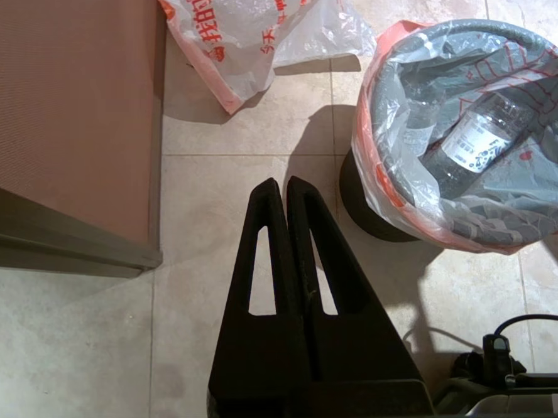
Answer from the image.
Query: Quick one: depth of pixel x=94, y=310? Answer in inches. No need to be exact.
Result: 26in.
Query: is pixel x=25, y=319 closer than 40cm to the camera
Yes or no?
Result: No.
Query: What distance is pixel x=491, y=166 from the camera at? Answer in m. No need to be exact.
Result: 0.53m.
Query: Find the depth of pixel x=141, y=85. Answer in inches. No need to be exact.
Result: 22in.
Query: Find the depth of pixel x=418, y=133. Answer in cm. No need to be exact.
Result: 54cm.
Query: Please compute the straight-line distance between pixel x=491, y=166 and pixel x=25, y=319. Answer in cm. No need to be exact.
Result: 72cm.
